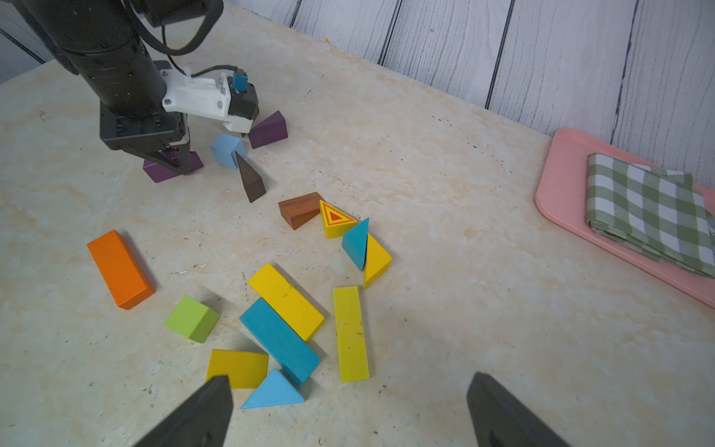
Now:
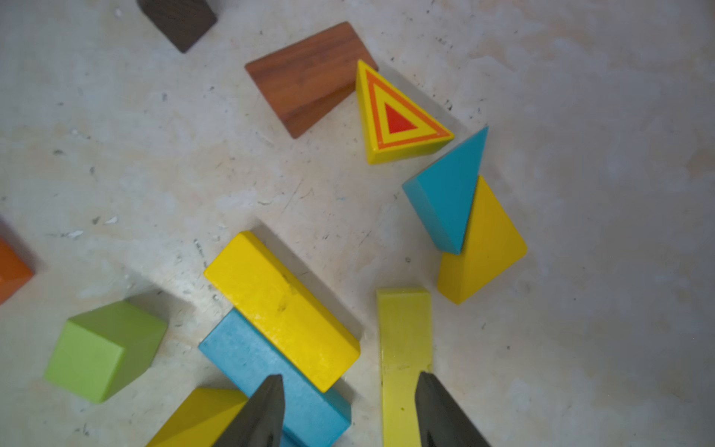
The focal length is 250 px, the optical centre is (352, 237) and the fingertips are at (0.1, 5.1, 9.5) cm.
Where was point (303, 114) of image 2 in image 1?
[298, 218]
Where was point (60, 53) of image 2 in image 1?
[199, 204]
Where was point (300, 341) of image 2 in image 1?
[292, 312]
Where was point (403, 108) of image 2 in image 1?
[336, 212]
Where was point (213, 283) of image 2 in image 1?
[251, 287]
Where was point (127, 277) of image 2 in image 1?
[203, 292]
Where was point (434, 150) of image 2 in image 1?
[350, 227]
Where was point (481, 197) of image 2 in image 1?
[369, 240]
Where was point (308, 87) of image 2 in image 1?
[301, 209]
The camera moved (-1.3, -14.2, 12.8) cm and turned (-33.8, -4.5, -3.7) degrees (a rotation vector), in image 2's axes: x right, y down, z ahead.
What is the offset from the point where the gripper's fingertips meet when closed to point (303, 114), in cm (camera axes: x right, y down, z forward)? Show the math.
Same point in image 1: (298, 218)
Lens distortion: small
With the camera's turn undone = (298, 218) rotated by (33.8, 4.5, 3.7) degrees = (315, 38)
Disparity in y = 38 − 114 = -76 px
Pixels from centre = 38 − 237 = -199 px
Depth = (focal length × move down − pixels from centre × move ahead) / disparity = (250 × (-14.2) − (-199) × 12.8) / (-76) = (-3550 − (-2547.2)) / (-76) = -1002.8 / (-76) = 13.2 cm
Right of the camera ≈ -2.6 cm
Down from the camera ≈ -6.1 cm
Offset = (right, down, depth) − fingertips = (-2.6, -6.1, 13.2) − (0.1, 5.1, 9.5) = (-2.7, -11.2, 3.7) cm
Between the fingers? no
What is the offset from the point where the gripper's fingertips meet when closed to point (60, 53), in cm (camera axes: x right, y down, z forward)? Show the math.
Same point in image 1: (199, 204)
Lens distortion: small
With the camera's turn undone = (199, 204) rotated by (33.8, 4.5, 3.7) degrees = (190, 11)
Disparity in x = 190 − 60 = 130 px
Pixels from centre = 190 − 352 = -162 px
Depth = (focal length × move right − pixels from centre × move ahead) / disparity = (250 × (-1.3) − (-162) × 12.8) / 130 = (-325 − (-2073.6)) / 130 = 1748.6 / 130 = 13.5 cm
Right of the camera ≈ -15.7 cm
Down from the camera ≈ -9.3 cm
Offset = (right, down, depth) − fingertips = (-15.7, -9.3, 13.5) − (0.1, 5.1, 9.5) = (-15.8, -14.4, 4.0) cm
Between the fingers? no
